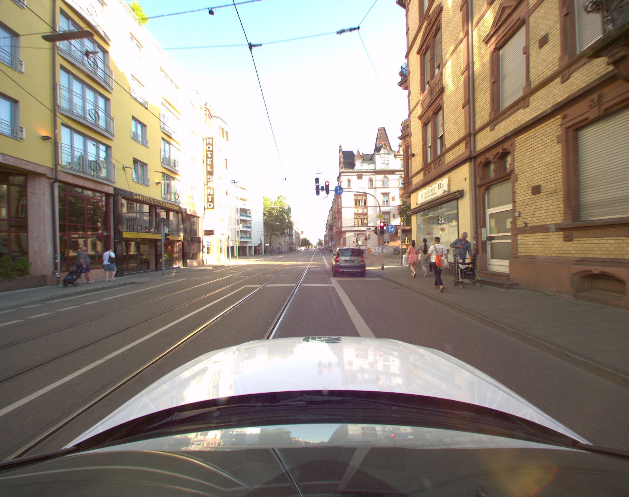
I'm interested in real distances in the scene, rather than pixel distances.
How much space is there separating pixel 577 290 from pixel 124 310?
1160 cm

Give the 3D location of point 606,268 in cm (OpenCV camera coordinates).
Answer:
(583, 42, 477)

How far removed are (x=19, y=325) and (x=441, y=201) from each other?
45.8 feet

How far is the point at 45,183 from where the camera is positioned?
34.6 feet

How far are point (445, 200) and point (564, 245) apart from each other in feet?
16.0

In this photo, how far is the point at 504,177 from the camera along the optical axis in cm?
743

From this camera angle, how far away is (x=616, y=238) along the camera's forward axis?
468 centimetres

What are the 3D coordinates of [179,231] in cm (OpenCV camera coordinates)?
(-1204, -130, 2037)

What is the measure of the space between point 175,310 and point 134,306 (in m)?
1.69

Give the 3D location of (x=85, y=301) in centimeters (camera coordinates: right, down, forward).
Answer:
(-859, 196, 865)

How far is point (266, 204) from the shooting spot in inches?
2764

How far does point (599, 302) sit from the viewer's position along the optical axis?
16.1ft

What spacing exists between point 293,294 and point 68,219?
40.2ft

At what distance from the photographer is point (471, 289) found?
726cm

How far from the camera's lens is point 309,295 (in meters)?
7.83

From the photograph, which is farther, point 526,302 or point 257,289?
point 257,289

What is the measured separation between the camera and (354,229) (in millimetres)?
48541

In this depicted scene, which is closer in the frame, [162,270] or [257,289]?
[257,289]

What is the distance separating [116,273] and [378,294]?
13430mm

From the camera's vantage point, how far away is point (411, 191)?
1390 cm

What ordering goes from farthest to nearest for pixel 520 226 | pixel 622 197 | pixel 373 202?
pixel 373 202 > pixel 520 226 > pixel 622 197

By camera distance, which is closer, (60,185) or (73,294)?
(73,294)

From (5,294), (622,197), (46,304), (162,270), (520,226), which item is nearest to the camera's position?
(622,197)
